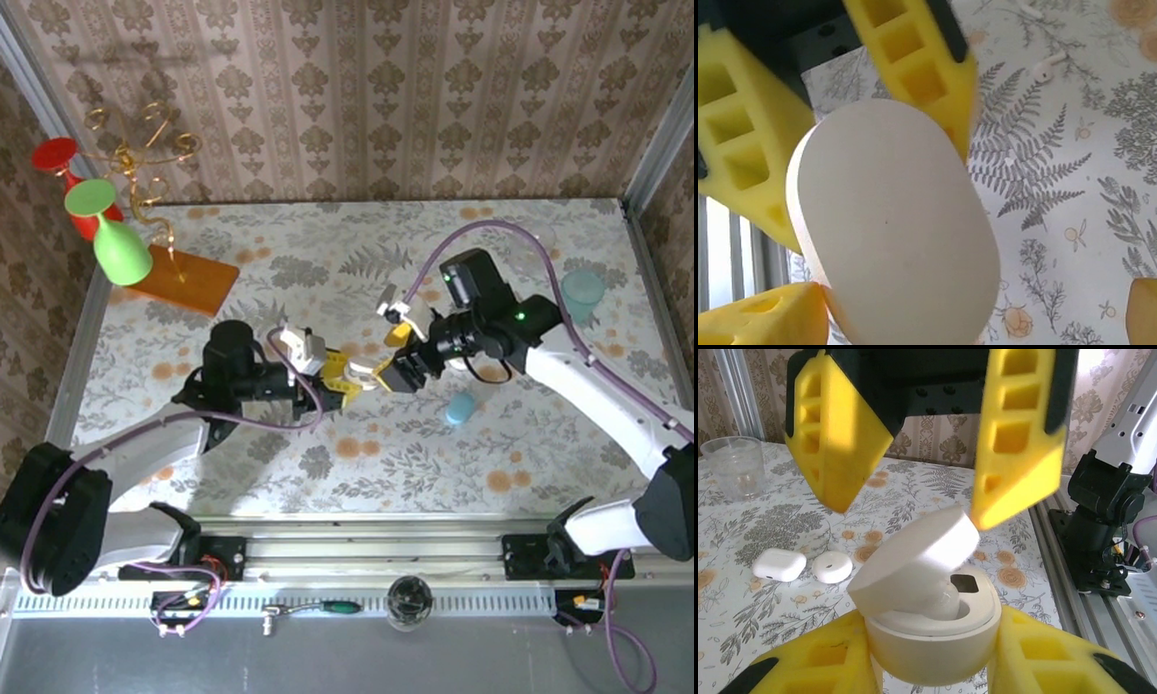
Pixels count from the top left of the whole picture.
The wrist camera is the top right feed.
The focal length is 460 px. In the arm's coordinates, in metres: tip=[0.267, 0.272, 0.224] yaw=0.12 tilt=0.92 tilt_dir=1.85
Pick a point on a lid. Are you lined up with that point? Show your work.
Lid: at (894, 230)
Spot straight below the gripper: (983, 305)
Error right in the image ≈ -0.016 m
Error up in the image ≈ 0.015 m
Image right, in the arm's axes = (cos(yaw), sin(yaw)) = (cos(0.12), sin(0.12)) = (0.993, 0.120)
Image up, in the arm's axes = (-sin(yaw), cos(yaw)) = (-0.120, 0.993)
Move = error right × image right + error up × image up = -0.016 × (0.993, 0.120) + 0.015 × (-0.120, 0.993) = (-0.018, 0.013) m
Goal = tip + move = (0.267, 0.272) + (-0.018, 0.013) = (0.249, 0.285) m
Distance to move = √((-0.018)² + 0.013²) = 0.022 m
Lined up (within 0.02 m)? 0.022 ≥ 0.02, so no
